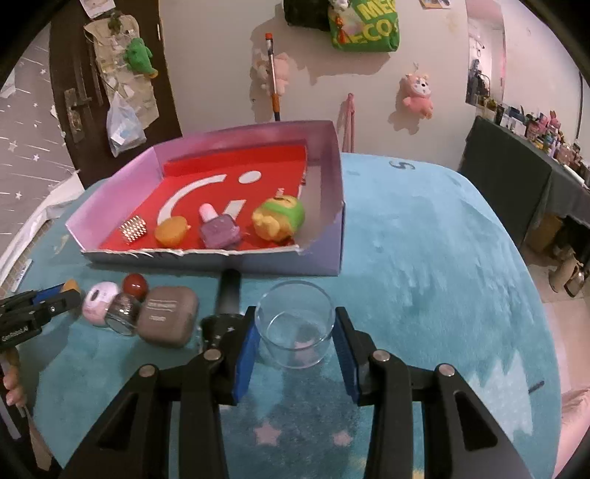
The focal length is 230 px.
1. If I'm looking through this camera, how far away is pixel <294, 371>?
5.0 inches
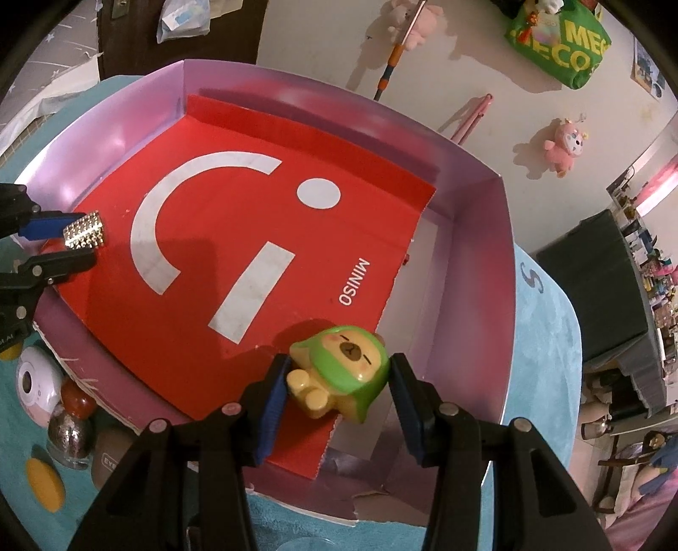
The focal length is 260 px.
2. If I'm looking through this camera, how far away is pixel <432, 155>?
6.6 inches
